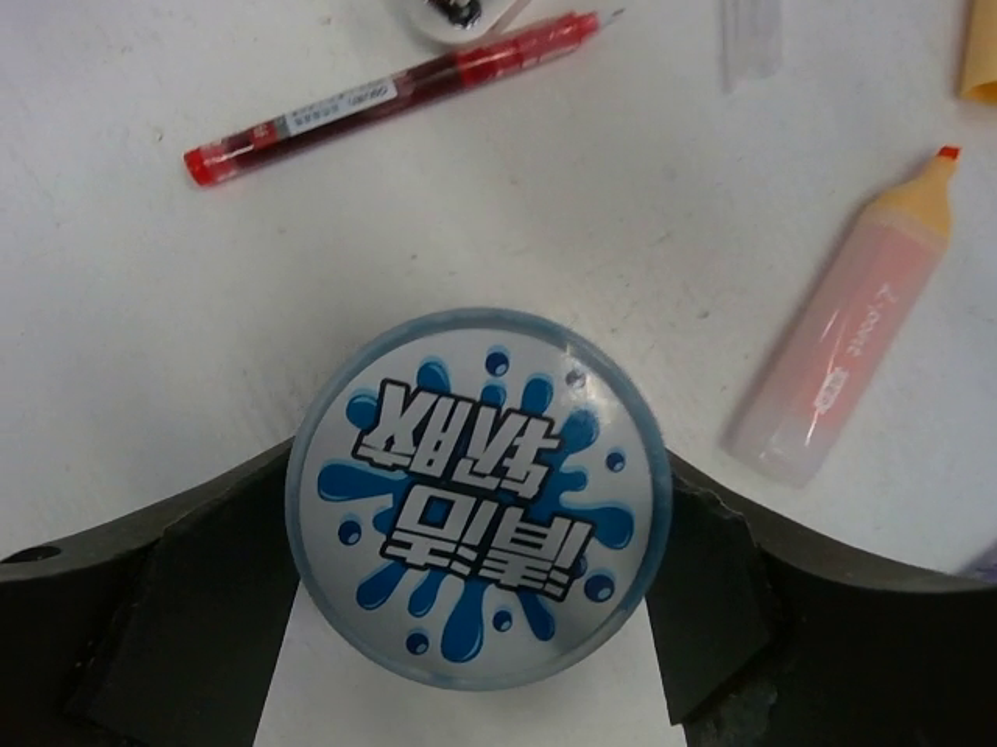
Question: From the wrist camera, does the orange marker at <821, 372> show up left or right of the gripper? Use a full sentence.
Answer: The orange marker at <821, 372> is positioned to the gripper's right.

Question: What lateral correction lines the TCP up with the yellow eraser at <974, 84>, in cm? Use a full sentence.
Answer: The lateral move that lines the hand up with the yellow eraser at <974, 84> is 14 cm right.

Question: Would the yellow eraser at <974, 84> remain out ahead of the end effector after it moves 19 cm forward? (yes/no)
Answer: No.

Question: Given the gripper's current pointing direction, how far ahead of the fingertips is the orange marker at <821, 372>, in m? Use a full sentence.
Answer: To be level with the orange marker at <821, 372>, the gripper must still advance 0.02 m.

